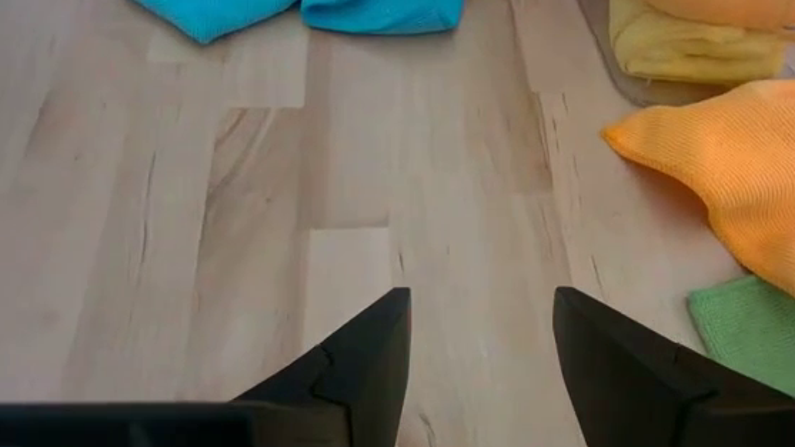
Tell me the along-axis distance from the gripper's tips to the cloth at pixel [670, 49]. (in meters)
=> 0.200 meters or so.
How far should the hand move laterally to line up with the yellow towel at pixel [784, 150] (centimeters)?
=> Close to 16.5 centimeters right.
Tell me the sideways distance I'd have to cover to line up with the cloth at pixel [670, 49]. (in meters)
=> 0.123 meters right, more or less.
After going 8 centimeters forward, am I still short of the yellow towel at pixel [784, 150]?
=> Yep.
